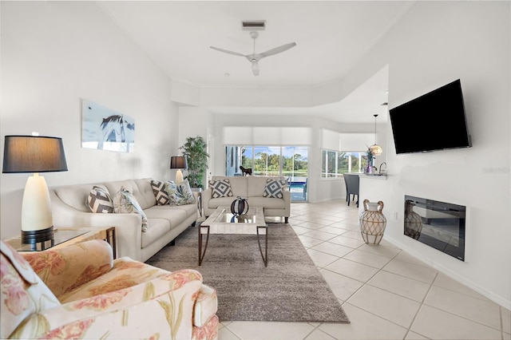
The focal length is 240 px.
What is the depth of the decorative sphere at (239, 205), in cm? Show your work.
Edges: (239, 197), (239, 216)
Real size ≈ 25.1 cm
Apparent size = 216 - 197 = 19 px
Depth = focal length · real size / apparent size = 240 · 25.1 / 19 = 317.1 cm
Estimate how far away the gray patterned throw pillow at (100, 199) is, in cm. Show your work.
Edges: (99, 185), (99, 213)
Real size ≈ 28.7 cm
Apparent size = 213 - 185 = 28 px
Depth = focal length · real size / apparent size = 240 · 28.7 / 28 = 246.0 cm
